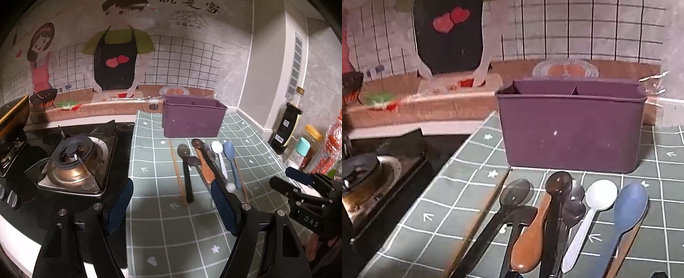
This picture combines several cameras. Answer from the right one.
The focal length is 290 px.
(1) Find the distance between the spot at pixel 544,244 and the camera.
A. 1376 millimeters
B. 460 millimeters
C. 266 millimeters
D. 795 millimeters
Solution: C
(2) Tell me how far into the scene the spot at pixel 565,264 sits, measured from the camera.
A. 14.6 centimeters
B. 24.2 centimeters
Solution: B
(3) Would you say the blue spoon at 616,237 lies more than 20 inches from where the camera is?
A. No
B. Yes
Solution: A
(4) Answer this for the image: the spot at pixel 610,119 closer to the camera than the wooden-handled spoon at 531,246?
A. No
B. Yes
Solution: A
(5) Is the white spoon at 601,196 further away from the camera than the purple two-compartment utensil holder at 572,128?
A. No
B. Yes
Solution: A
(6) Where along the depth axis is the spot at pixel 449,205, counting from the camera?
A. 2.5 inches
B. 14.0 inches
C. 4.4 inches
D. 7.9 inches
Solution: B
